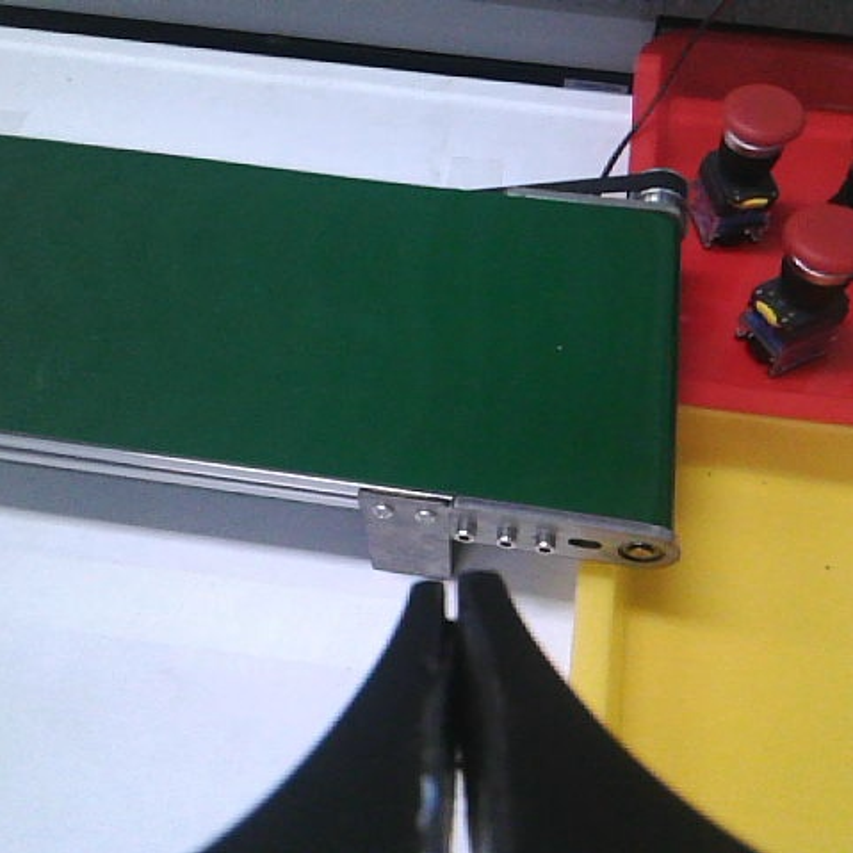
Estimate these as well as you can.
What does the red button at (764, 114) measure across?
3.5 cm
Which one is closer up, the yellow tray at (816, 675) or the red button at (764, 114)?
The yellow tray
